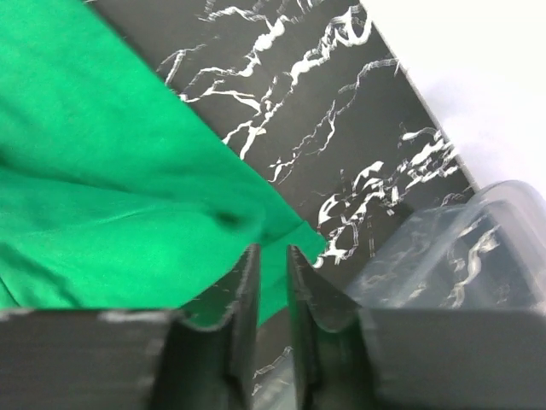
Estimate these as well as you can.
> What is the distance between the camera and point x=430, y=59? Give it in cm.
Roughly 26.9 centimetres from the viewpoint.
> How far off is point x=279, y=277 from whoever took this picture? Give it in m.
The camera is 0.266 metres from point x=279, y=277.
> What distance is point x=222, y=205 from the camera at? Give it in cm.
It's about 24.9 centimetres away.
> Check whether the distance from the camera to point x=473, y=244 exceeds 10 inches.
Yes.
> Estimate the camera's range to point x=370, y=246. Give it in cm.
I'd say 30.1 centimetres.
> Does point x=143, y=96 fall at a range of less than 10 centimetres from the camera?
No.
